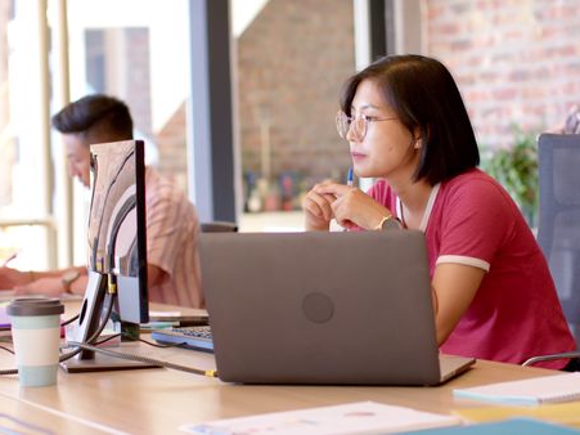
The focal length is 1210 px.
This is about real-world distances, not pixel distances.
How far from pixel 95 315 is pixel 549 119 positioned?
354 centimetres

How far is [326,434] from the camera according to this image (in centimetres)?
141

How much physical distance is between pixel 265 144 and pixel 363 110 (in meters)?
4.43

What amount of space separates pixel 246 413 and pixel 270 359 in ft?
0.62

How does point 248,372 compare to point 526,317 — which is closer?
point 248,372

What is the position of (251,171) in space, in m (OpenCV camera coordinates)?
(-0.21, -0.25, 6.74)

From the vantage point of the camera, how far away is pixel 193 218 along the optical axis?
3.58 m

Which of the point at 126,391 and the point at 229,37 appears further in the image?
the point at 229,37

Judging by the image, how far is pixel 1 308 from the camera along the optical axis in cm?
263

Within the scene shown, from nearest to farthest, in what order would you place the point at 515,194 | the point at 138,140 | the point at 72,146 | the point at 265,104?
the point at 138,140 → the point at 72,146 → the point at 515,194 → the point at 265,104

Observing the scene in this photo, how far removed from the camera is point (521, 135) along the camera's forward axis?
5405 mm

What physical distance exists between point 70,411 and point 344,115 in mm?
1095

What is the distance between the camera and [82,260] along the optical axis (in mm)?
5867

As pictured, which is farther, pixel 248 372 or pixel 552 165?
pixel 552 165

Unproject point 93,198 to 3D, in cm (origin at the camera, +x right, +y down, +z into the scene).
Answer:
(-38, -4, 233)

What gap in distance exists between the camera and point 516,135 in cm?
539

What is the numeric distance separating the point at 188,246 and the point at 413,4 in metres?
2.74

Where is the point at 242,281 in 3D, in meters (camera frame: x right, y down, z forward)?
(-0.07, 0.09, 1.79)

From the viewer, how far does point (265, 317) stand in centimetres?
178

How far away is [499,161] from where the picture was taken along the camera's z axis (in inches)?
209

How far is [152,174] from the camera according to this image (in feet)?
11.7

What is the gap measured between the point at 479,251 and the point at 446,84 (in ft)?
1.33

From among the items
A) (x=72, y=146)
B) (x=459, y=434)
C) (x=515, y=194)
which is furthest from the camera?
(x=515, y=194)
